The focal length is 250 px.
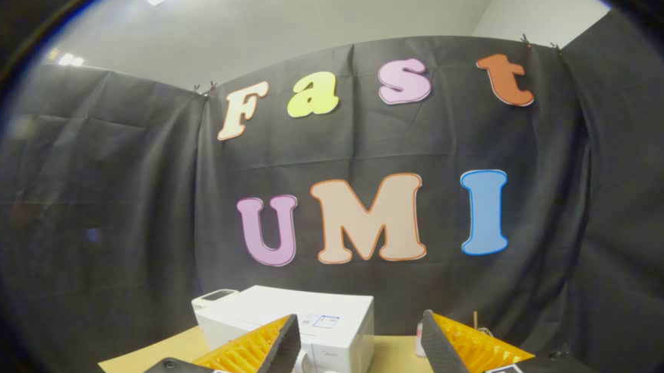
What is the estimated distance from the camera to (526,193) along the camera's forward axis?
23.75 inches

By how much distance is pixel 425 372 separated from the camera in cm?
43.0

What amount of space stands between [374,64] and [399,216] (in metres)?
0.665

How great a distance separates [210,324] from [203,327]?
4.5 cm

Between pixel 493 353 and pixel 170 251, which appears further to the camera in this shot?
pixel 170 251

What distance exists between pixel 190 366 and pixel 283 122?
0.969m

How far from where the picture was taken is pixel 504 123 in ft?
2.099

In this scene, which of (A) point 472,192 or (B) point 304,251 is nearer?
(A) point 472,192

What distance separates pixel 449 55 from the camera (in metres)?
0.724

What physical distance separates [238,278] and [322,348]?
0.690 meters

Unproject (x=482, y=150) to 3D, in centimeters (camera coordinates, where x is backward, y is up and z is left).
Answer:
(-66.4, 14.6, -46.7)

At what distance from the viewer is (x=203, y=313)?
50.5cm

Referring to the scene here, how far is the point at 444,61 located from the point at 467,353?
0.966 meters

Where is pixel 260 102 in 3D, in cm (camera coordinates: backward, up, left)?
(-101.3, 43.5, 32.6)

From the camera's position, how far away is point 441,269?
673 mm

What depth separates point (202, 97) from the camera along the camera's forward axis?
46.19 inches

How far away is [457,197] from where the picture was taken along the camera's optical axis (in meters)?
0.679

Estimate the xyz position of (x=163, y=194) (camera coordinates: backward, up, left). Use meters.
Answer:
(-0.934, -0.013, 0.777)

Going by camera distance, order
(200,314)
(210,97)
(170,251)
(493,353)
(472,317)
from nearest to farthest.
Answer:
(493,353)
(200,314)
(472,317)
(170,251)
(210,97)

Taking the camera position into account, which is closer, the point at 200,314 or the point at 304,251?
the point at 200,314

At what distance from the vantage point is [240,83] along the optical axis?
3.594ft

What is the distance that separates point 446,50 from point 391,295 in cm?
104.2

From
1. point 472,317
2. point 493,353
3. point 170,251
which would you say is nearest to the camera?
point 493,353
